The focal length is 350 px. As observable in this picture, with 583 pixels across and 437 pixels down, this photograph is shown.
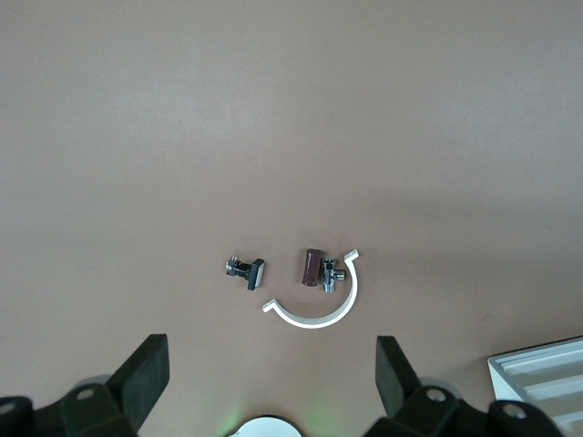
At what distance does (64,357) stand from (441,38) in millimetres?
898

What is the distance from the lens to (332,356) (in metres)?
0.669

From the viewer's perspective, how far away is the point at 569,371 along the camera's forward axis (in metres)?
0.617

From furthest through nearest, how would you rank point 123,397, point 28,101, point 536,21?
point 28,101
point 536,21
point 123,397

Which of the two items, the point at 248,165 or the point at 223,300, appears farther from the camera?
the point at 223,300

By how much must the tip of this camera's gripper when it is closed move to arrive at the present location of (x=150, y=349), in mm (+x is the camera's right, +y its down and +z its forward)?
(-45, -14, -30)

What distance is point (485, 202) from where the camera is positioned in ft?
1.957

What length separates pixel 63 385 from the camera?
712 mm

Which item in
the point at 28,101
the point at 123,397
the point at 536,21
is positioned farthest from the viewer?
the point at 28,101

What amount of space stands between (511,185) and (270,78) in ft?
1.440

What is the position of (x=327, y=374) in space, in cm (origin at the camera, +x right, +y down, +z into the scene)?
(6.4, 29.3, 67.8)

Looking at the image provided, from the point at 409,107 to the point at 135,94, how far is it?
45.4 centimetres

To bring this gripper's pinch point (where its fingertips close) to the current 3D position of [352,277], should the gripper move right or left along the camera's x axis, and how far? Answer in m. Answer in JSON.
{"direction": "right", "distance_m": 0.111}

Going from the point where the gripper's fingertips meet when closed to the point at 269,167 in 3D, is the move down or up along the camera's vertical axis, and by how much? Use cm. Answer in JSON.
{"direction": "up", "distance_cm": 15.6}

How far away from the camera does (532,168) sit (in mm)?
581

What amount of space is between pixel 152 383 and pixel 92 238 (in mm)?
600

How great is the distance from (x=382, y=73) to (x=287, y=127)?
17.4 cm

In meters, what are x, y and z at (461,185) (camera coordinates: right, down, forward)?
(0.281, -0.063, 0.592)

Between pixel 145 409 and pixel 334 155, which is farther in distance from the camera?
pixel 334 155

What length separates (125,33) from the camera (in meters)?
0.568

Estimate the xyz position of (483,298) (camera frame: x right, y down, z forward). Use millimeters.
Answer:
(340, 136, 631)

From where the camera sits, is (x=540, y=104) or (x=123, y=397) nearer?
(x=123, y=397)

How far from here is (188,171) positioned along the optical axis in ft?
2.000

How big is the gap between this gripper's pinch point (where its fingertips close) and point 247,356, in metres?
0.555

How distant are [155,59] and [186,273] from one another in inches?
14.56

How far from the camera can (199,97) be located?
0.583 m

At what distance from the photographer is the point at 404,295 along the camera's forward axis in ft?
2.090
